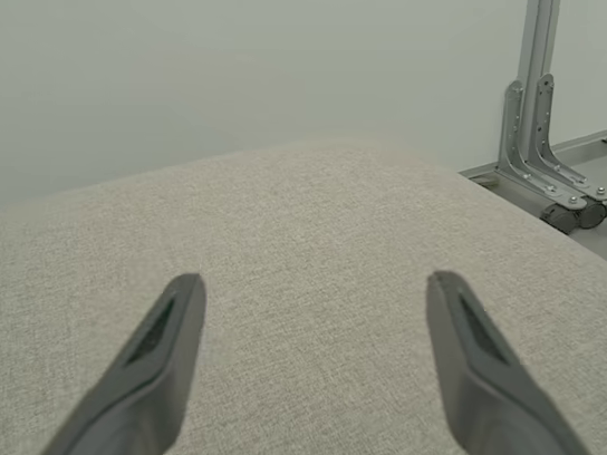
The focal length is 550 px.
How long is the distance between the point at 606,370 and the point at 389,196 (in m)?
0.197

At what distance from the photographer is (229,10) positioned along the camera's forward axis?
2.435 feet

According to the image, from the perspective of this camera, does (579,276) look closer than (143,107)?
Yes

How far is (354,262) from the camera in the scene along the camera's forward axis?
1.096 feet

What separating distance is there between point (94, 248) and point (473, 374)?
32.6 cm

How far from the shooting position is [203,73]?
30.35 inches

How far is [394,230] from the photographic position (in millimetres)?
365

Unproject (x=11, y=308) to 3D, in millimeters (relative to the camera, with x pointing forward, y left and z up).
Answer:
(309, 163, -46)

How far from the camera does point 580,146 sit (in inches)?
46.44

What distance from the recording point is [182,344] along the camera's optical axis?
0.298 ft

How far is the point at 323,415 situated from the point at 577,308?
15.1 centimetres

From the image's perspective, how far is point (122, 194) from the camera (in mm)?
443

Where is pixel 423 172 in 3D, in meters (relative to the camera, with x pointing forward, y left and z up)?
(0.451, -0.097, 0.044)

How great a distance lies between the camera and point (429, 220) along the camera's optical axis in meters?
0.379

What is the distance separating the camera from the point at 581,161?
121.0 centimetres

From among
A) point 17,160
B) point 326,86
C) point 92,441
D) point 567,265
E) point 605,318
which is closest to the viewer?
point 92,441

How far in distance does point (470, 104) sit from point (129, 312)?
2.759 feet

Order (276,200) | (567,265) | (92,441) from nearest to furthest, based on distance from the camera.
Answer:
(92,441) < (567,265) < (276,200)

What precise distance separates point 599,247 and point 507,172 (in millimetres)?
239

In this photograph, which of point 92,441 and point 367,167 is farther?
point 367,167

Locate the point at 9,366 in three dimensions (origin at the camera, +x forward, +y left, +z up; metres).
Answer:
(0.267, 0.142, -0.067)

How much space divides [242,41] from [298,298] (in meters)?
0.561
